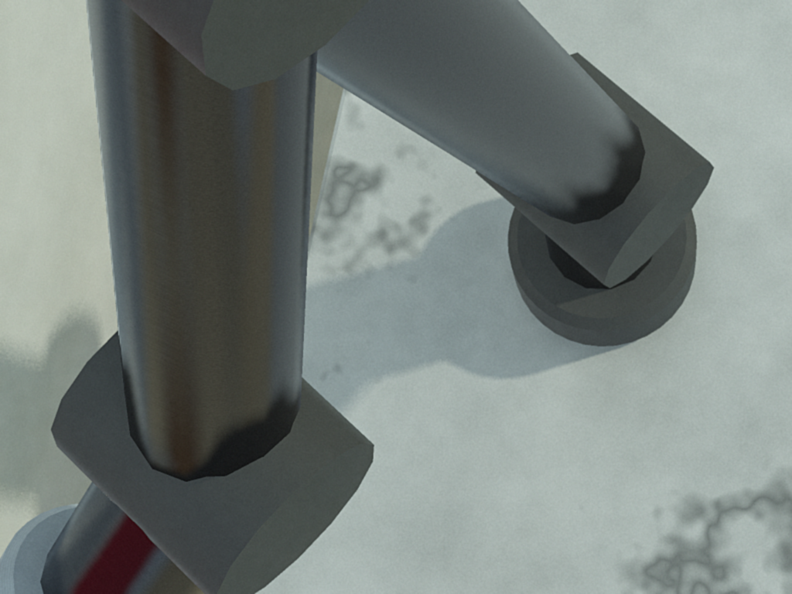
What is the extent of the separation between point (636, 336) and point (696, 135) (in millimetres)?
91

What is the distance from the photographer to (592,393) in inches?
30.80

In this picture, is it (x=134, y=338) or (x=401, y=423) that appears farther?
(x=401, y=423)

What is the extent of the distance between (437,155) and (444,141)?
32.0 centimetres

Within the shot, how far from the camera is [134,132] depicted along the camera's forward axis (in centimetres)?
36.7

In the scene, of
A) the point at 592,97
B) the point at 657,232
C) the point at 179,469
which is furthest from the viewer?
the point at 657,232

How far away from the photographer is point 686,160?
0.657m

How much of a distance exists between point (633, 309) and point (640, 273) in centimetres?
1.5

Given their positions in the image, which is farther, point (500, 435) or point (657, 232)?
point (500, 435)

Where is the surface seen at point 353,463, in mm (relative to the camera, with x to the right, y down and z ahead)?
(-11, 42, 493)

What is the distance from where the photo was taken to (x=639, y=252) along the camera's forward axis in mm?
680

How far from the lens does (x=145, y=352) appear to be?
432 mm

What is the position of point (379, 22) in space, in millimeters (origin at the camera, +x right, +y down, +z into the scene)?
(-3, -54, 386)

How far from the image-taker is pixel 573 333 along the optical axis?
771 millimetres

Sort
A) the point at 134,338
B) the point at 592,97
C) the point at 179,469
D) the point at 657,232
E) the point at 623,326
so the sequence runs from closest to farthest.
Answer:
1. the point at 134,338
2. the point at 179,469
3. the point at 592,97
4. the point at 657,232
5. the point at 623,326

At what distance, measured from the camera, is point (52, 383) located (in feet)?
2.697

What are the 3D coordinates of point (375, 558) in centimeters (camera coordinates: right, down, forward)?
(-0.8, 10.3, 77.7)

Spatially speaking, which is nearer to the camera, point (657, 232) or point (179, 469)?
point (179, 469)

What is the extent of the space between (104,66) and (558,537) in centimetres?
44.7

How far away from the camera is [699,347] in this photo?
781mm

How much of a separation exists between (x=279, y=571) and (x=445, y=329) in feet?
0.966

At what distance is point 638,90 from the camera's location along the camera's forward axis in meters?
0.811

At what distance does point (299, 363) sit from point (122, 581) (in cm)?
8.9
